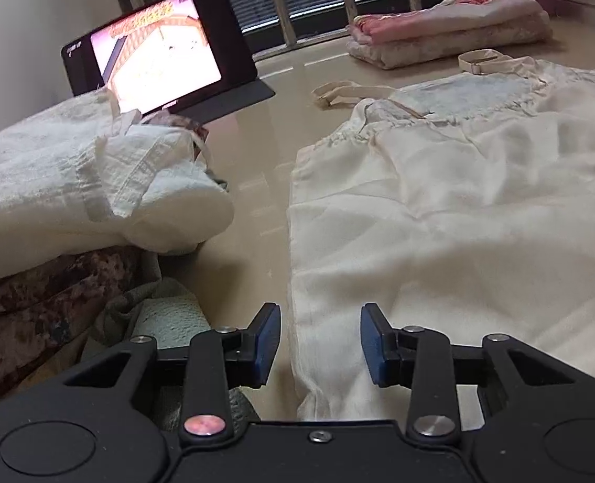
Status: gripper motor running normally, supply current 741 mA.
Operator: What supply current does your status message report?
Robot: 741 mA
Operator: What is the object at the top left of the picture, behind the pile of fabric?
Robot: It is a dark-framed tablet or similar device with its screen lit up.
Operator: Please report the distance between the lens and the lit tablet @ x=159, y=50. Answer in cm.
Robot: 52.9cm
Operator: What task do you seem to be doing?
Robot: Folding clothes
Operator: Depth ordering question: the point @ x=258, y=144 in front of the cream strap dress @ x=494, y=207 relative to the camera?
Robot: no
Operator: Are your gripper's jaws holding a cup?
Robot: No, there is no cup between the jaws.
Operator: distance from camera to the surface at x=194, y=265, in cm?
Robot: 24.4cm
